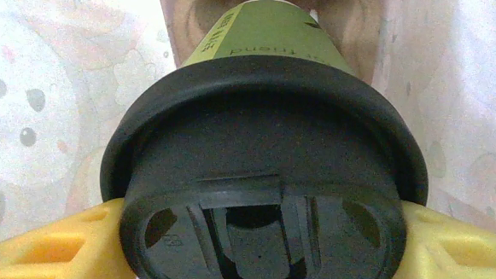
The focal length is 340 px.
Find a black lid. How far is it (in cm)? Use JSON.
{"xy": [271, 166], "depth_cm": 6.4}
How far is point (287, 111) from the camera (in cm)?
7.3
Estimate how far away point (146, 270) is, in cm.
8.2
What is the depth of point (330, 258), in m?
0.08
